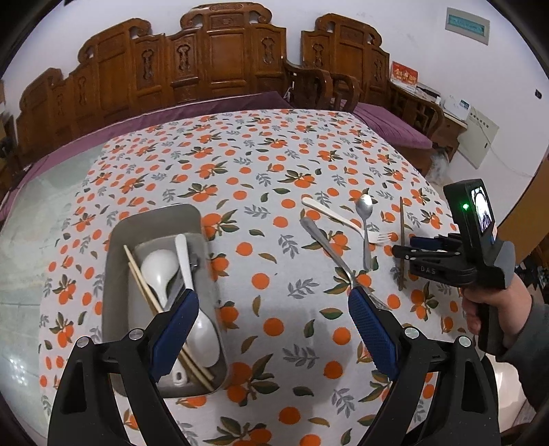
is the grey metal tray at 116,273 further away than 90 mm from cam Yes
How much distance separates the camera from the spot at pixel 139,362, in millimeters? 54 mm
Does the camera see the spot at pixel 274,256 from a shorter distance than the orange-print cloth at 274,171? Yes
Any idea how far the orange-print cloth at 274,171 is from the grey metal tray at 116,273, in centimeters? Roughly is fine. 31 cm
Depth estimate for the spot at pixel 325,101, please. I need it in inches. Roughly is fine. 26 in
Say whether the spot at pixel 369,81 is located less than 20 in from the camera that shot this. No
